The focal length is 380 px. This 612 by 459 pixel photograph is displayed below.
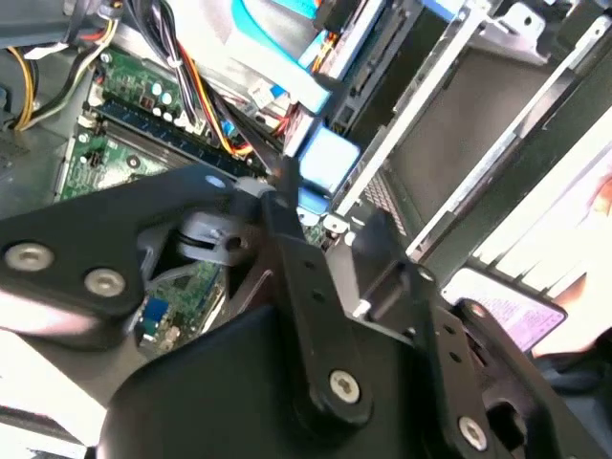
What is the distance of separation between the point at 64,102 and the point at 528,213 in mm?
435

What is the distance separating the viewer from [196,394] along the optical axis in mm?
57

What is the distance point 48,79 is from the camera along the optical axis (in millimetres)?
305

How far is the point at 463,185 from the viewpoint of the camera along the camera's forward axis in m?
0.180

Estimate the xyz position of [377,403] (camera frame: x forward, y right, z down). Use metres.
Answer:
(0.071, 0.014, 0.033)

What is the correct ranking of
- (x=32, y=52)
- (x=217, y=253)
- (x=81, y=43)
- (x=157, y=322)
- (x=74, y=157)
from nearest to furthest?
(x=217, y=253) → (x=32, y=52) → (x=81, y=43) → (x=74, y=157) → (x=157, y=322)

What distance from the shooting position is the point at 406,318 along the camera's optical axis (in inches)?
3.97

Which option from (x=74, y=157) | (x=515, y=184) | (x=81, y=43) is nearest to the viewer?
(x=515, y=184)

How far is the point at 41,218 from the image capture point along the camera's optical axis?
69 mm

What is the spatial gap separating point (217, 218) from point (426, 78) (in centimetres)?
12.3

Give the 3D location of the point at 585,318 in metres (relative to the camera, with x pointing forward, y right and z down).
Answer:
(0.447, 0.336, 0.110)

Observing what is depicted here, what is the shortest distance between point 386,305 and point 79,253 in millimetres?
83

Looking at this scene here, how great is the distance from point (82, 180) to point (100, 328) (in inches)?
13.17

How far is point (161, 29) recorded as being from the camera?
0.745 ft

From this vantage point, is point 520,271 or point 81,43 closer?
point 81,43

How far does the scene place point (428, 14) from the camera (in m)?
0.157

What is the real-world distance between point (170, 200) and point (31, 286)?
38 mm

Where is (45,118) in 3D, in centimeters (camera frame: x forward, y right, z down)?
(32.2, -22.4, -9.4)

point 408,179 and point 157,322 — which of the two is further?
point 157,322

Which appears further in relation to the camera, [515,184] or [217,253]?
[515,184]

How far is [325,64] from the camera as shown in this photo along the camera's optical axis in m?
0.206

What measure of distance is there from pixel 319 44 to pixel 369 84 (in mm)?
81

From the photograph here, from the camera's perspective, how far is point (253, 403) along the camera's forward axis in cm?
6.0
